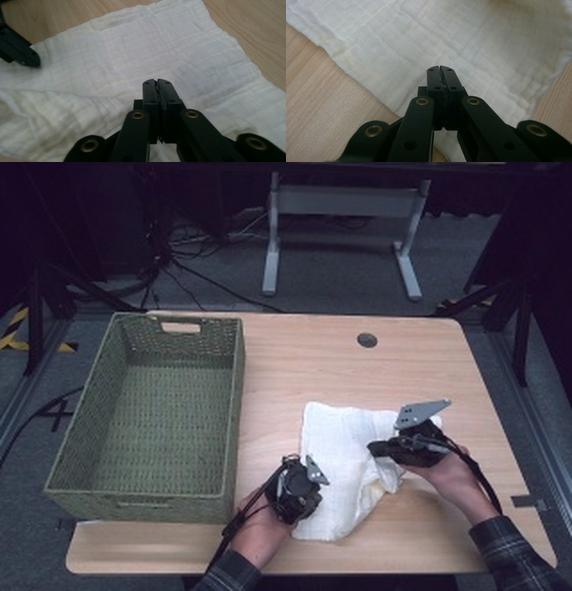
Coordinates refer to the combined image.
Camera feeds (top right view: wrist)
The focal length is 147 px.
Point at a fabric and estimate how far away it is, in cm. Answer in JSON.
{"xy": [461, 43], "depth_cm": 12.4}
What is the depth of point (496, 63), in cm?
12.2
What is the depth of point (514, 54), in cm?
12.6
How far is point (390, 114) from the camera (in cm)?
10.6
